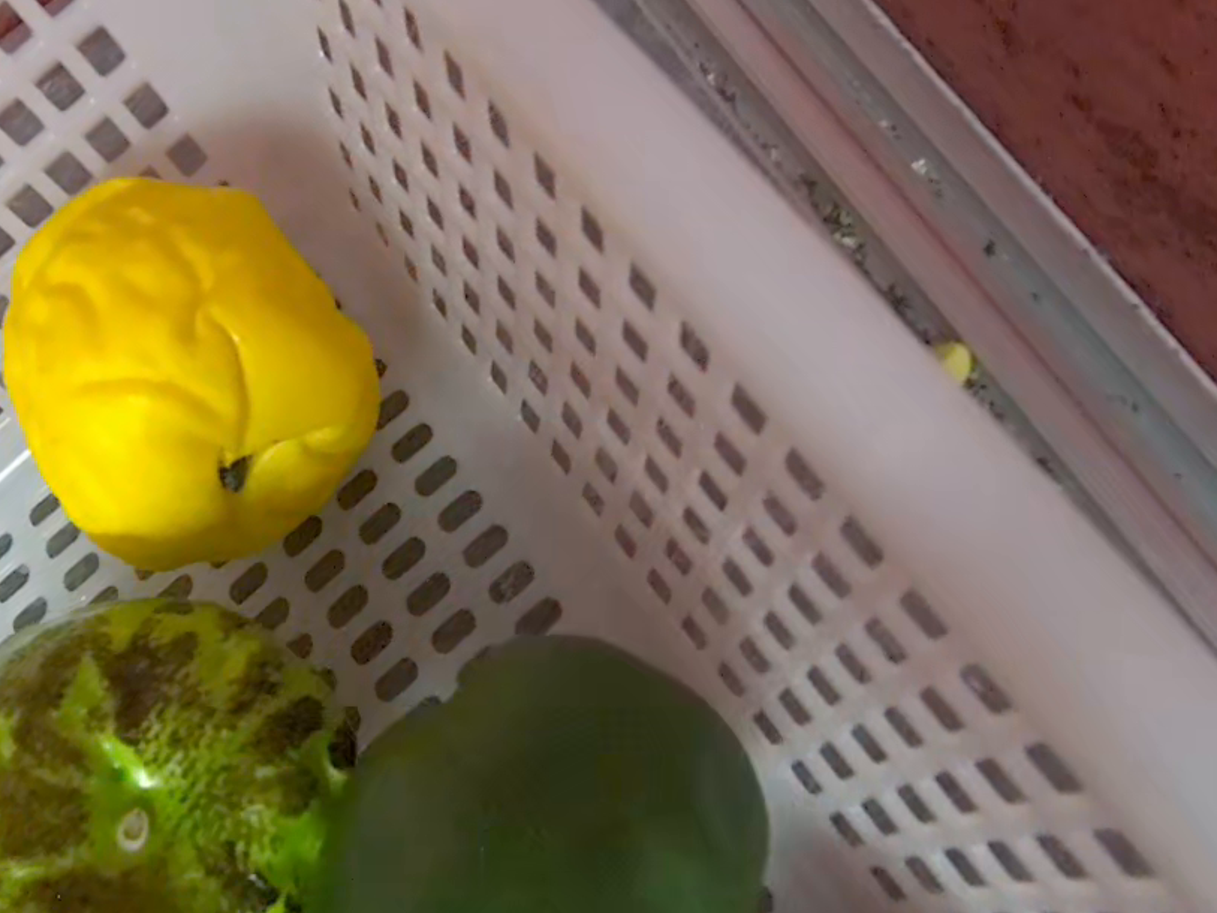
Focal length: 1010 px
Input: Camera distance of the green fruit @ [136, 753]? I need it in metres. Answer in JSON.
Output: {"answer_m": 0.157}
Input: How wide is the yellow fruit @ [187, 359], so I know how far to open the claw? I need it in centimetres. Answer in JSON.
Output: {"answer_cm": 5.9}
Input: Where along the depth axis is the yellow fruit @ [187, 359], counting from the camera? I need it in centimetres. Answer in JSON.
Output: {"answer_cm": 17.1}
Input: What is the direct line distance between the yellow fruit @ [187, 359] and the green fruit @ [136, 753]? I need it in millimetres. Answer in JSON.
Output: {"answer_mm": 61}
